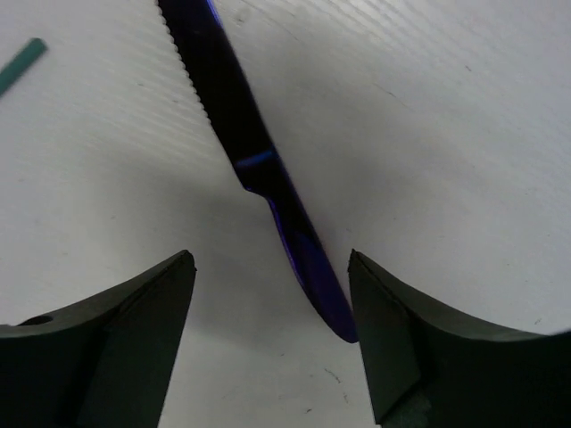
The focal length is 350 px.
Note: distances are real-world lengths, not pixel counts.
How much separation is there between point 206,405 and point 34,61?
20.7 centimetres

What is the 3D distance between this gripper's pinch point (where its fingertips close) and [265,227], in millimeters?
16

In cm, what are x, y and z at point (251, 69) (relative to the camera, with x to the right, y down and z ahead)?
(-1.3, -5.5, 12.7)

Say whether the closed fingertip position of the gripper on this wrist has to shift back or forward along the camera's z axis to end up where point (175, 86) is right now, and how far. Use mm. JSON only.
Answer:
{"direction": "back", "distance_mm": 20}

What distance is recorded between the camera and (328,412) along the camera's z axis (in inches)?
8.82

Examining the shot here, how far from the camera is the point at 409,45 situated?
0.399 ft

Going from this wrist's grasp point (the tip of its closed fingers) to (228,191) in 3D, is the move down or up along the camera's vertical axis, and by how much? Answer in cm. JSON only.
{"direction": "up", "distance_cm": 2.9}

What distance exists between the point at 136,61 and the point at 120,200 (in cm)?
5.9

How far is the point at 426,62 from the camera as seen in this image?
4.88 inches

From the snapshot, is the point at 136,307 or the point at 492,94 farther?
the point at 492,94

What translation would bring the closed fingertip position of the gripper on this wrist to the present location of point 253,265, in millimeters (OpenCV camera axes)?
(-9, 6, 20)

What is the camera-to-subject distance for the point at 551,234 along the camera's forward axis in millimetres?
157

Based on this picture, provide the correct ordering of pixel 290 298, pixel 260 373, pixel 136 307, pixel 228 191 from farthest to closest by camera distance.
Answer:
pixel 260 373 → pixel 290 298 → pixel 228 191 → pixel 136 307

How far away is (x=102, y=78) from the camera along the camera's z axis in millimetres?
129

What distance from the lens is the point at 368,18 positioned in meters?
0.12

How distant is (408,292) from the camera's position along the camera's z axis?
0.319ft

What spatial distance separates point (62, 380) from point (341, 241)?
121 mm

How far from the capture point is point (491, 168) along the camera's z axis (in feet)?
0.47

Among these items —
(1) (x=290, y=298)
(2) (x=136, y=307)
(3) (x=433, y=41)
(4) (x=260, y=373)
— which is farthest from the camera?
(4) (x=260, y=373)

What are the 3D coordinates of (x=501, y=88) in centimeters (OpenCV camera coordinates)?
(8.0, -4.8, 12.8)

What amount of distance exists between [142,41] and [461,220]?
14.7 cm

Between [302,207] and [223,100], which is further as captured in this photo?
[302,207]

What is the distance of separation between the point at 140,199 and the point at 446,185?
132 mm

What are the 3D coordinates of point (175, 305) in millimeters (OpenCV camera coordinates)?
(-38, 30, 121)

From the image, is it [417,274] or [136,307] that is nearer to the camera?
[136,307]

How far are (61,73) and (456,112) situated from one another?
0.490ft

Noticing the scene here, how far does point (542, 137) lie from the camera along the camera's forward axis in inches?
5.34
